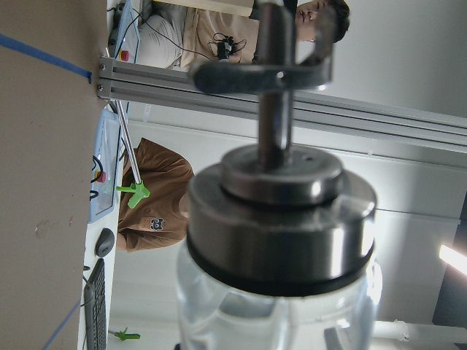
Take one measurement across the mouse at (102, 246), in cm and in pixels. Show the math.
True span ≈ 8.8 cm
Edges: (98, 256), (111, 230)
Span in pixels = √((111 - 98)² + (256 - 230)²) = 29 px
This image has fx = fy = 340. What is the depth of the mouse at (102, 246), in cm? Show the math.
Depth = focal length × true span / span in pixels = 340 × 8.8 / 29 = 103.2 cm
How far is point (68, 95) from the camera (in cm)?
45.3
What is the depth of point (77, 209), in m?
0.550
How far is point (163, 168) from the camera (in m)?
1.644
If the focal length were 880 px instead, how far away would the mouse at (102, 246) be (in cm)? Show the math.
Depth = focal length × true span / span in pixels = 880 × 8.8 / 29 = 267.0 cm
